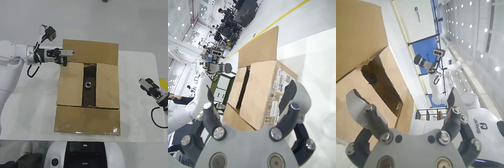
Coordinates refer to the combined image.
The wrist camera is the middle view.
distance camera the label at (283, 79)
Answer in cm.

27.1 cm

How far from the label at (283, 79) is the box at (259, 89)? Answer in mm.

95 mm

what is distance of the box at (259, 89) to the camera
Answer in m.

0.265 m

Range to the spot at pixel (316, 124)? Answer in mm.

240 mm

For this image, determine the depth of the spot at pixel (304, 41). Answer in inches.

13.6 in

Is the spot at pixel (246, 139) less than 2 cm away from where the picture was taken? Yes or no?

No

